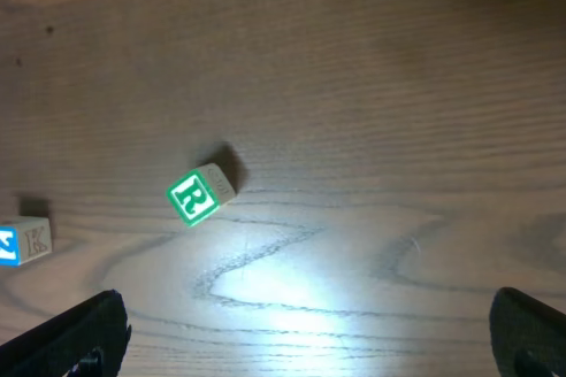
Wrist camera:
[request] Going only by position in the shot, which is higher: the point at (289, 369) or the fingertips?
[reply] the fingertips
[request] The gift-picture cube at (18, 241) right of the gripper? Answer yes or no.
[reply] no
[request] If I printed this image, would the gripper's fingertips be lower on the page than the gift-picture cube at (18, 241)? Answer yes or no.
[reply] yes
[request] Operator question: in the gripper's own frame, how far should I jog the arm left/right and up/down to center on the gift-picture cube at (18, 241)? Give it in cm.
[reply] left: 21.2 centimetres; down: 8.4 centimetres
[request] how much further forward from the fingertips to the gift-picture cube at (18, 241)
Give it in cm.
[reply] 15.8 centimetres
